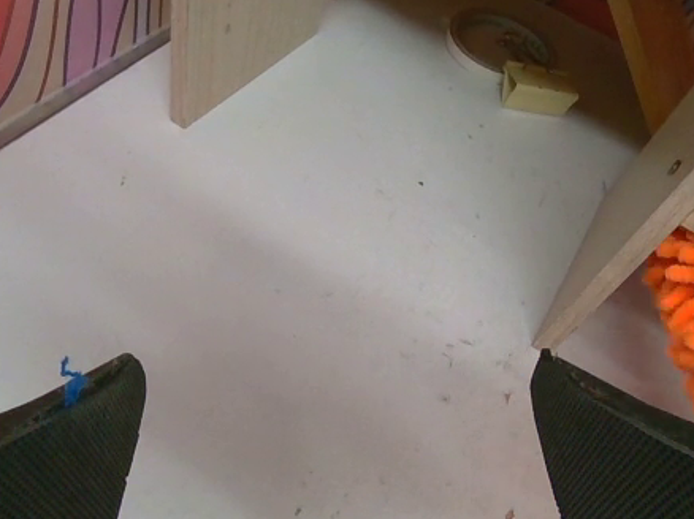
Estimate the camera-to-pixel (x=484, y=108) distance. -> The camera is 0.46 meters from pixel (x=484, y=108).
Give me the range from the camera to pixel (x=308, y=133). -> That's 0.41 meters.
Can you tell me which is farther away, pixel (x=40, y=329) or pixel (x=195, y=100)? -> I think pixel (x=195, y=100).
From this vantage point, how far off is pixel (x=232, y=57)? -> It's roughly 0.39 meters from the lens.
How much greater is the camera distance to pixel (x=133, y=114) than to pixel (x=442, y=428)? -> Estimated 0.08 meters.
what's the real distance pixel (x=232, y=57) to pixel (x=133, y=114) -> I'd say 0.07 meters.
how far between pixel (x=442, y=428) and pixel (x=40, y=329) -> My estimate is 0.19 meters.
